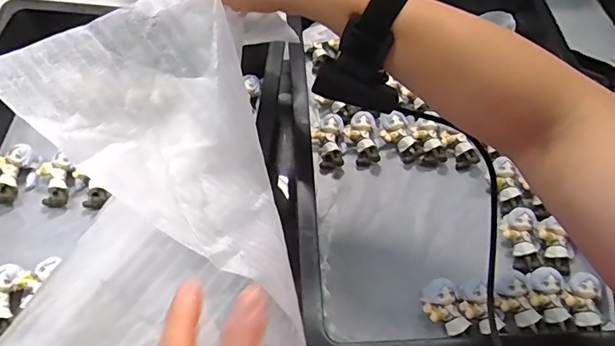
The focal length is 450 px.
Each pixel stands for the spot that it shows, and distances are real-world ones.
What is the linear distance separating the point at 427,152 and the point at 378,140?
56 mm

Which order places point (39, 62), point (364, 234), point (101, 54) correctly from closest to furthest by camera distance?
1. point (39, 62)
2. point (101, 54)
3. point (364, 234)

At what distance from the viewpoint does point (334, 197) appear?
48.2 centimetres

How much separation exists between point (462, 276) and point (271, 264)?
0.792ft

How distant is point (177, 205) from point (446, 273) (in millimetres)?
287

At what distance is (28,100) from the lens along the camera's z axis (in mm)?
236

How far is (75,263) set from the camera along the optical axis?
30.4cm

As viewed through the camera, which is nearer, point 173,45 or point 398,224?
point 173,45

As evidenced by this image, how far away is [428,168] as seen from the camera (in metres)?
0.506

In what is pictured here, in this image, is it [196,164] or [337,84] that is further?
[337,84]

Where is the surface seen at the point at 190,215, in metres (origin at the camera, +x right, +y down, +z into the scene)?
(-0.070, 0.025, 0.264)

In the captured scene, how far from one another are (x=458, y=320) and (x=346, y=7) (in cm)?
28.3

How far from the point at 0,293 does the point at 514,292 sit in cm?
45.5

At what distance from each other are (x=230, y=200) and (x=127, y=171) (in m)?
0.072

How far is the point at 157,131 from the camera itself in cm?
29.1

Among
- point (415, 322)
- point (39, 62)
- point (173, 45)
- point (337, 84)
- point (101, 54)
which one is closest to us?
point (39, 62)

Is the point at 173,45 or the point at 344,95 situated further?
the point at 344,95

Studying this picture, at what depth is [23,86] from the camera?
0.780 ft

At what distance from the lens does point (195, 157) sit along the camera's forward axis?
0.997 feet

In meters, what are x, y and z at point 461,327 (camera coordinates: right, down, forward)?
(0.137, 0.138, 0.398)

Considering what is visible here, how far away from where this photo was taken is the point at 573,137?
11.27 inches

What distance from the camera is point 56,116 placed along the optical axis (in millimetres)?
244

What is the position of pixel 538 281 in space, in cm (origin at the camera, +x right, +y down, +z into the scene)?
(21.2, 10.0, 41.3)
